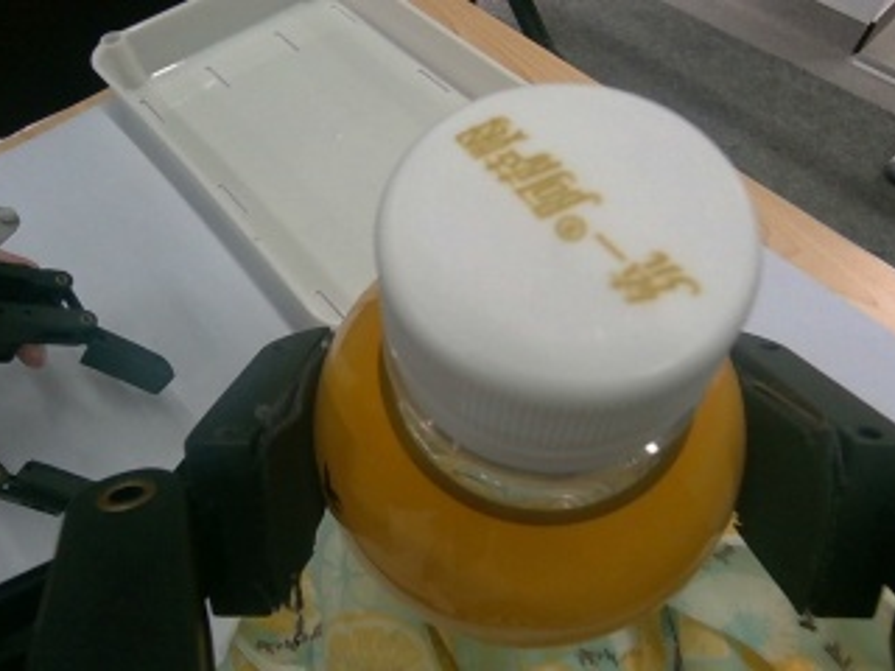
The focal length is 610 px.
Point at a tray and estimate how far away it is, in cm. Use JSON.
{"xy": [283, 93], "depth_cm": 45.1}
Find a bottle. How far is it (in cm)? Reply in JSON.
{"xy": [530, 406], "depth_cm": 5.0}
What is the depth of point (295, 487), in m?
0.08
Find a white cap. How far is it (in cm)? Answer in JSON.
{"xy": [569, 236], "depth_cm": 5.4}
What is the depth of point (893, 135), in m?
1.32
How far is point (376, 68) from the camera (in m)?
0.46
